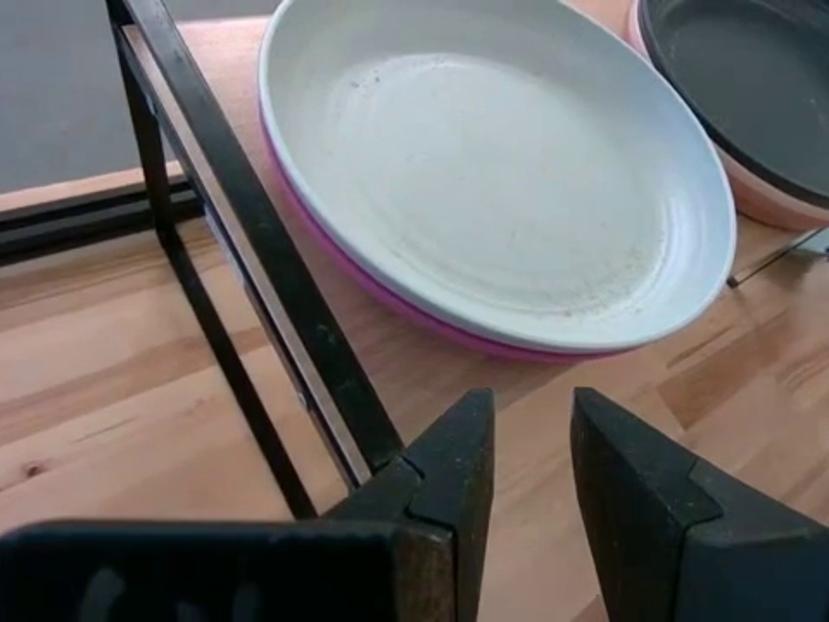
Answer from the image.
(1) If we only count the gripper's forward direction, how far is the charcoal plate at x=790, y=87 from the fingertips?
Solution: 29.6 cm.
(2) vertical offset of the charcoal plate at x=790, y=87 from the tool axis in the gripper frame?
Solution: Up 7.2 cm.
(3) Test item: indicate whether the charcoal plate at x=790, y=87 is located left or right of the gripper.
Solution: Right.
